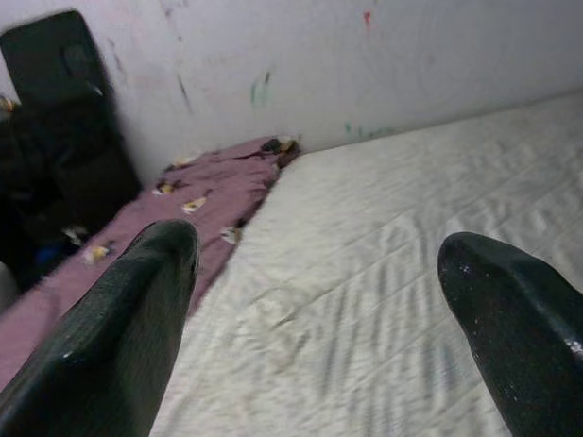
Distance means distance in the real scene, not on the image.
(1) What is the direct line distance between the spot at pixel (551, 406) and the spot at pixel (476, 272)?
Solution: 29 millimeters
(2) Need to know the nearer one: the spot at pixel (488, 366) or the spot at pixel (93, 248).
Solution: The spot at pixel (488, 366)
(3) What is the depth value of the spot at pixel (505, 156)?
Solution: 912 millimeters
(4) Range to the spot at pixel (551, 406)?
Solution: 63 millimeters
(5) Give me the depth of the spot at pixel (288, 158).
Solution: 1389 millimeters
